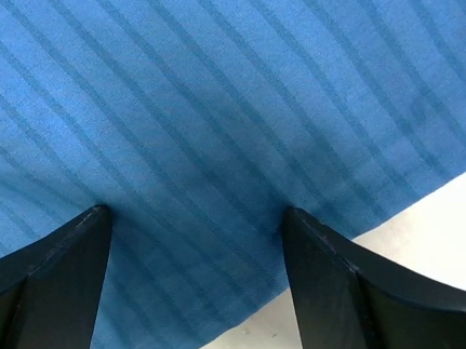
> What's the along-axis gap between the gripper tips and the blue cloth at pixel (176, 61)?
Something like 1.1 in.
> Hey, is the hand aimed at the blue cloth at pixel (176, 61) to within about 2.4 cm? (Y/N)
N
